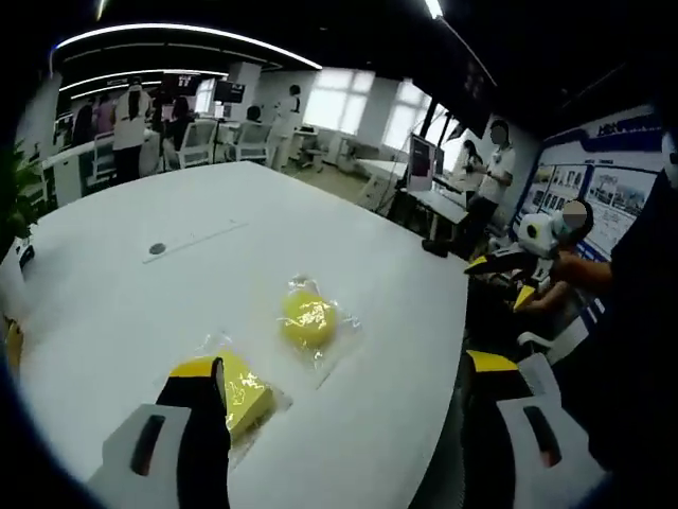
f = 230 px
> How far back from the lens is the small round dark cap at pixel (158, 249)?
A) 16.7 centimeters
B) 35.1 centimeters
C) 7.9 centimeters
B
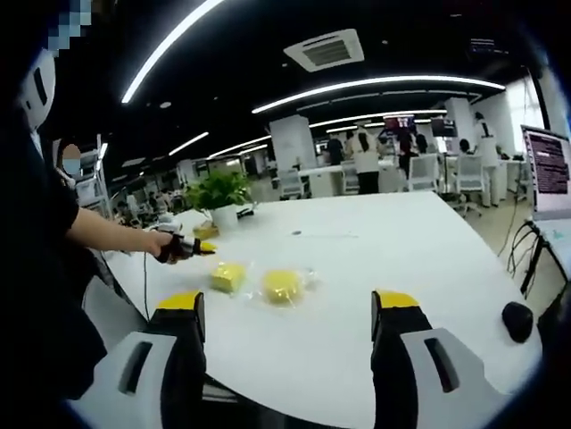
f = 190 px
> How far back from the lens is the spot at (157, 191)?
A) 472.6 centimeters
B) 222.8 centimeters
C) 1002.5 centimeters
A
